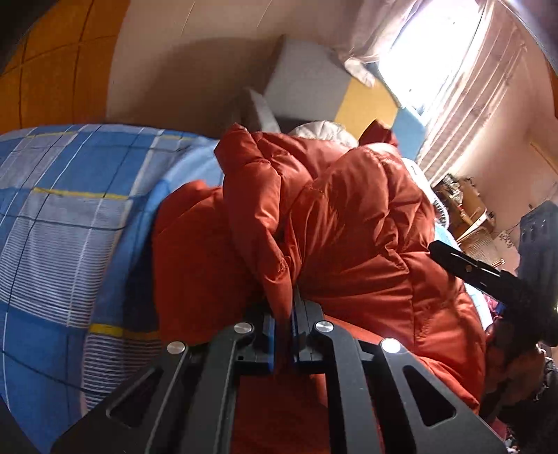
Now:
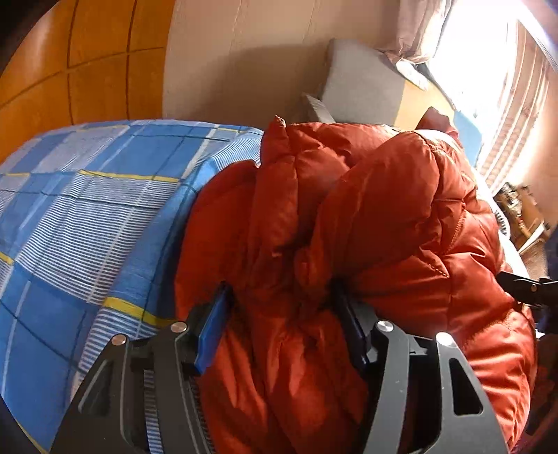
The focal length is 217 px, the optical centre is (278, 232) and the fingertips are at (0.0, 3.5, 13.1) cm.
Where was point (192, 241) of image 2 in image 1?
[162, 262]
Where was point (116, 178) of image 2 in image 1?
[69, 197]
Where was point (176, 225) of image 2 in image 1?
[137, 248]
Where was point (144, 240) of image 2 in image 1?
[112, 263]
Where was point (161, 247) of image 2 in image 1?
[127, 270]
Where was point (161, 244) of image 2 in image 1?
[127, 268]
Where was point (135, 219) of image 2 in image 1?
[94, 241]
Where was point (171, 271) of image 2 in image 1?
[144, 293]
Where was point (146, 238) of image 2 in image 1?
[114, 261]
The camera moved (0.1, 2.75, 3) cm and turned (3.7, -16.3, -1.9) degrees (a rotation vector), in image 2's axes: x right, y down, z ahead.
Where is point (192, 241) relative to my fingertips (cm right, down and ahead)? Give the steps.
In image 1: (162, 262)
Lens distortion: too large to triangulate
Depth by eye ≈ 13.9 cm
Right of the camera ≈ -5.9 cm
Down from the camera ≈ 0.6 cm
Offset = (right, down, depth) - fingertips = (-5.9, 0.6, 13.9) - (0.0, 3.5, 13.1) = (-5.9, -2.9, 0.8) cm
Is that point where the fingertips would close? no
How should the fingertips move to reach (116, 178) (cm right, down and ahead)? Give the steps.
In image 1: (69, 197)
Lens distortion: too large to triangulate
Depth by eye ≈ 20.1 cm
Right of the camera ≈ -19.7 cm
Down from the camera ≈ -6.5 cm
Offset = (right, down, depth) - fingertips = (-19.7, -6.5, 20.1) - (0.0, 3.5, 13.1) = (-19.7, -10.0, 7.0) cm
Is that point where the fingertips would close? no
